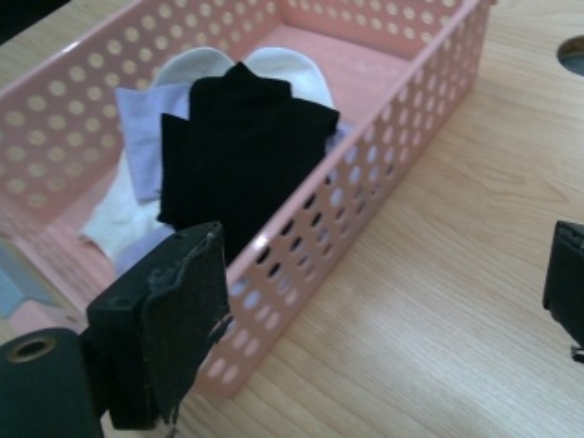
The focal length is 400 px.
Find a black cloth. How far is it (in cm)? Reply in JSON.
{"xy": [243, 152], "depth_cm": 24.4}
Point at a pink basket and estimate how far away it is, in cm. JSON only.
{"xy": [393, 50], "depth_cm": 31.6}
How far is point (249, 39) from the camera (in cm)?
34.4
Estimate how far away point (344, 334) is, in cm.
20.8
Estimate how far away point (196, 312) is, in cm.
7.8
